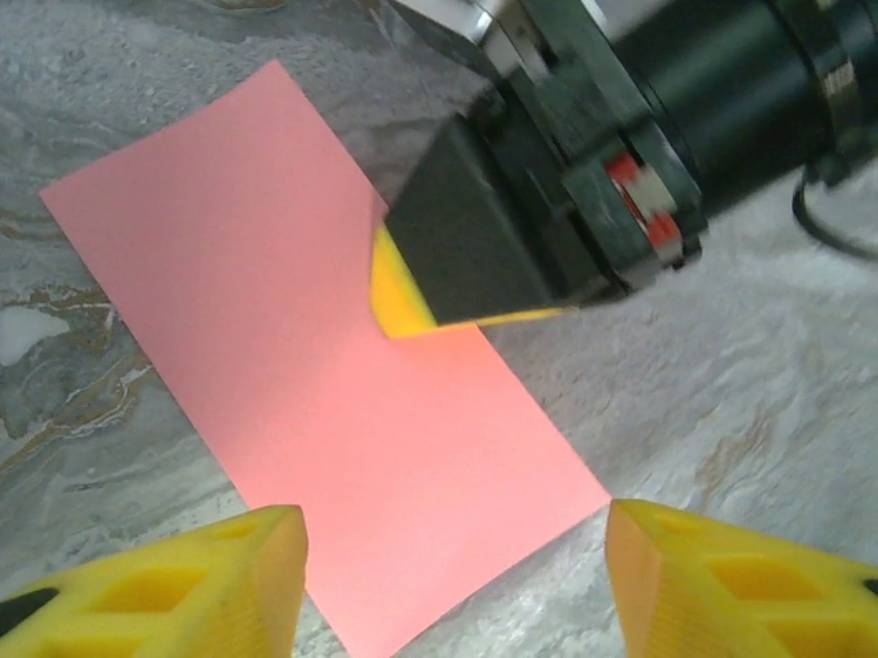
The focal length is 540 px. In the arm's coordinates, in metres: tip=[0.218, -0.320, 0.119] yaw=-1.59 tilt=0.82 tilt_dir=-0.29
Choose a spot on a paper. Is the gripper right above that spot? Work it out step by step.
Paper: at (224, 229)
Spot straight below the gripper: (373, 524)
Gap right in the image ≈ -0.061 m
Gap up in the image ≈ 0.104 m
Image right, in the arm's axes = (cos(yaw), sin(yaw)) = (cos(-1.59), sin(-1.59)) = (-0.019, -1.000)
Image up, in the arm's axes = (-sin(yaw), cos(yaw)) = (1.000, -0.019)
Move = gap right × image right + gap up × image up = -0.061 × (-0.019, -1.000) + 0.104 × (1.000, -0.019) = (0.105, 0.059) m
Target = tip + move = (0.218, -0.320) + (0.105, 0.059) = (0.323, -0.261) m
Distance to move = √(0.105² + 0.059²) = 0.120 m
Lined up (within 0.02 m)? 0.120 ≥ 0.02, so no
